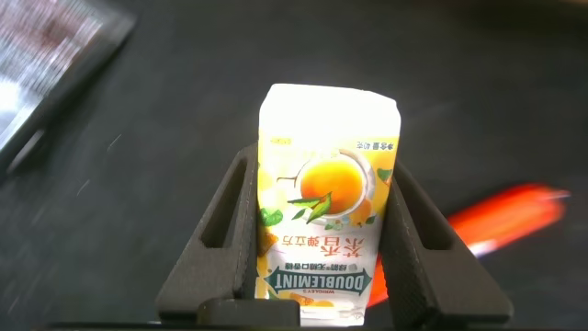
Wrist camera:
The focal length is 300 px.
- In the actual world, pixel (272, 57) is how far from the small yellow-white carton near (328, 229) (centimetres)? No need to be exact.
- About 12 centimetres.
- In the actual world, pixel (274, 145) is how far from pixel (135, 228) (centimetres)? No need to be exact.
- About 16 centimetres.
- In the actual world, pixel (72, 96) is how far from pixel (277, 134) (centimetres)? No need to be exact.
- About 15 centimetres.
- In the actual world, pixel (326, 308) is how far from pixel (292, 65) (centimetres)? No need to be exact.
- About 13 centimetres.
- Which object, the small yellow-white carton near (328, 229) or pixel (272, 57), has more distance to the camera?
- Pixel (272, 57) lies farther out.
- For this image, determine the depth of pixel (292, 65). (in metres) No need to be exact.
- About 0.18 metres from the camera.
